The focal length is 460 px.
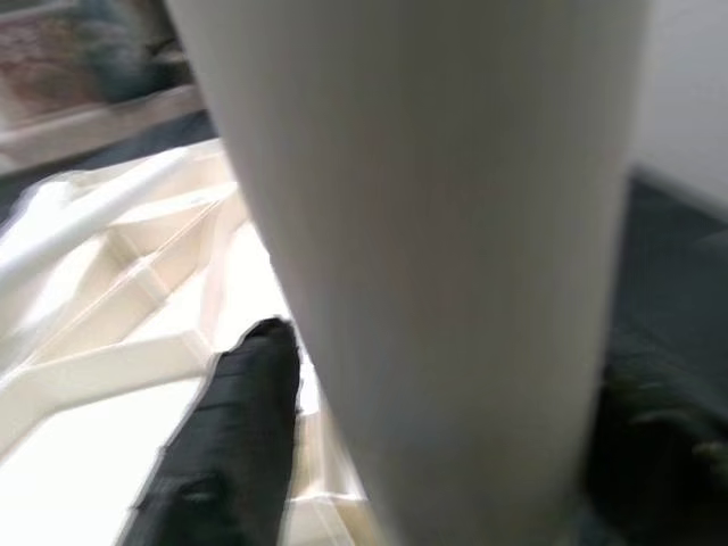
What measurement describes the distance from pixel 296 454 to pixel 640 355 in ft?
0.192

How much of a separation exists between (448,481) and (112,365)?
23.5 cm

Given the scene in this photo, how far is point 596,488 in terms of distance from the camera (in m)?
0.065

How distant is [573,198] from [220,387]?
0.055 m

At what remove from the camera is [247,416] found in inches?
2.63

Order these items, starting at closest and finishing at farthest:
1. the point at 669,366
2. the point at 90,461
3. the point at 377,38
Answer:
the point at 377,38 < the point at 669,366 < the point at 90,461

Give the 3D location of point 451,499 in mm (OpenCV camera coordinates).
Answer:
(12, 33, 65)

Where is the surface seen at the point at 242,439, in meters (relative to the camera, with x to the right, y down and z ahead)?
(-0.017, 0.024, 0.064)

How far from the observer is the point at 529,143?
4.2 centimetres

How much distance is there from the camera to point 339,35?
0.039 m

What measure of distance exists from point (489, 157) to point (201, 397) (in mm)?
54

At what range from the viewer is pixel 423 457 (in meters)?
0.062

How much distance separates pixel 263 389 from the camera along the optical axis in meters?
0.074

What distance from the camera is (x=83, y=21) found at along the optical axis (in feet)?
2.890

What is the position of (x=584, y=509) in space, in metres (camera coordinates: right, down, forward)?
(0.033, 0.036, 0.069)

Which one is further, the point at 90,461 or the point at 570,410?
the point at 90,461

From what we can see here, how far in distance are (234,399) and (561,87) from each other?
57 mm

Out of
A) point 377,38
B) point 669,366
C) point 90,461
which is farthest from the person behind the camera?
point 90,461

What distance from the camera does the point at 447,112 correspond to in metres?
0.040

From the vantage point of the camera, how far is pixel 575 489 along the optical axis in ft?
0.219

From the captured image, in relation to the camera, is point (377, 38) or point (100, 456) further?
point (100, 456)

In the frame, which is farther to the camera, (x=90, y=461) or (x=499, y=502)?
(x=90, y=461)

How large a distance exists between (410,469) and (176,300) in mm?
244
